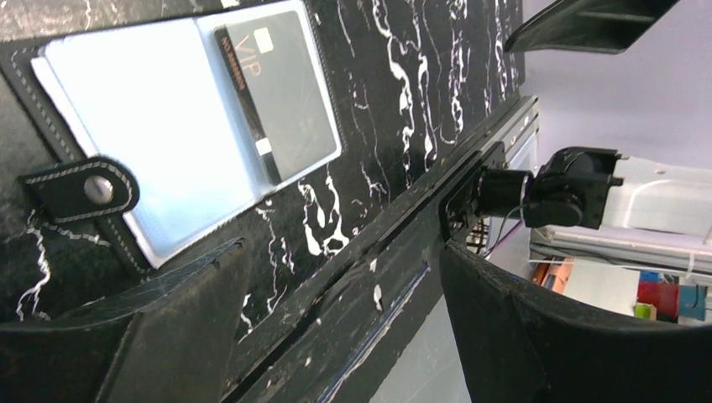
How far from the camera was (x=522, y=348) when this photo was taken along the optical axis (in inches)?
3.12

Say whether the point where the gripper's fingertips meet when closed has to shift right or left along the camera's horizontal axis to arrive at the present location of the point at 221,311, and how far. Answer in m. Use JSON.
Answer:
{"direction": "left", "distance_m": 0.038}

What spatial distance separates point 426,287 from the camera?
399mm

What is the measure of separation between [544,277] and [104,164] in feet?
2.603

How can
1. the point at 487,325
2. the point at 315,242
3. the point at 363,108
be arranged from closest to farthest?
the point at 487,325 < the point at 315,242 < the point at 363,108

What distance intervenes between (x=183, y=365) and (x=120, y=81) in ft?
0.391

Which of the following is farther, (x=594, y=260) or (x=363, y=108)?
(x=594, y=260)

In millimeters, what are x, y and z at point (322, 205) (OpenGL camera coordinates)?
(-19, 0, -260)

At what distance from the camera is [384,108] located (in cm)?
30.5

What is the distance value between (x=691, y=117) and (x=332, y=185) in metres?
0.591

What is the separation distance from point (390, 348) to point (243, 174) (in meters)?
0.242

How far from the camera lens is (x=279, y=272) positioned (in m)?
0.236

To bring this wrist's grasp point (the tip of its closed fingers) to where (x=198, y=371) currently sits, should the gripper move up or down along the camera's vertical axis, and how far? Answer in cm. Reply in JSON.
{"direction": "down", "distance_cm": 2.8}

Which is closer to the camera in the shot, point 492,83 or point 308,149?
point 308,149

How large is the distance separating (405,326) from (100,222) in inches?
11.56

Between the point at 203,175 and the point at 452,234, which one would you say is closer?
the point at 203,175

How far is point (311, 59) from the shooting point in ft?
0.706

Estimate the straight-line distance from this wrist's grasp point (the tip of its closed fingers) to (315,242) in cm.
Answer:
11.2

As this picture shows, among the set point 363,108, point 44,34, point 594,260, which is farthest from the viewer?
point 594,260

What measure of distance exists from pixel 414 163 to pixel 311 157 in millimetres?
155

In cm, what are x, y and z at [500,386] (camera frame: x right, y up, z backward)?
(3.8, -4.6, -9.1)

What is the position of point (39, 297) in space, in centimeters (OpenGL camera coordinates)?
(-12.2, -3.7, -14.2)

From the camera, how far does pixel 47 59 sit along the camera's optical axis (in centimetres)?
13.0

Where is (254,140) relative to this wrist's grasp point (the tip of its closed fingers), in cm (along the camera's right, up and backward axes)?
(-4.9, 5.2, -4.6)

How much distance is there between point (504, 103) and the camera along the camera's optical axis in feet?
1.763

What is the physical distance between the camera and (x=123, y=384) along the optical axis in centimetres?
6.6

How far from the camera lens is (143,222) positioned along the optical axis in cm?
16.0
